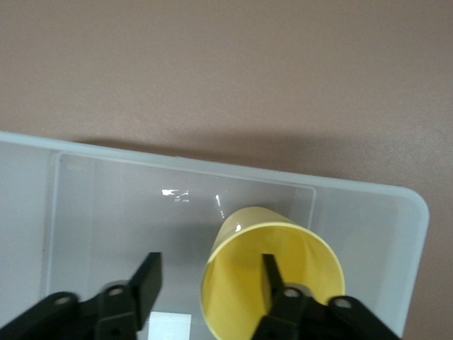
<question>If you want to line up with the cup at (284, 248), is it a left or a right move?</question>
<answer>right</answer>
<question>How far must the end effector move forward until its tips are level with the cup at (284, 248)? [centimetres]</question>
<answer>4.9</answer>
